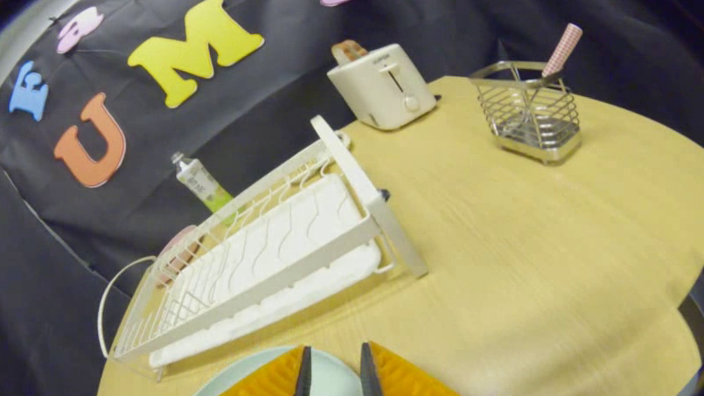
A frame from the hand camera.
**Question:** Estimate depth: the wooden counter at x=557, y=266. Answer in centimeters. Return JSON.
**Answer:** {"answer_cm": 15.6}

**Question:** Estimate depth: the white toaster at x=382, y=86. Answer in centimeters. Return JSON.
**Answer:** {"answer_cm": 44.9}

**Question:** Estimate depth: the spot at pixel x=268, y=54. Answer in centimeters. Return JSON.
**Answer:** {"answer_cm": 65.8}

**Question:** Estimate depth: the tube at x=200, y=182. Answer in centimeters. Return JSON.
**Answer:** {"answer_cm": 52.4}

**Question:** Estimate depth: the spot at pixel x=534, y=343. Answer in centimeters. Return JSON.
**Answer:** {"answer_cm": 12.0}

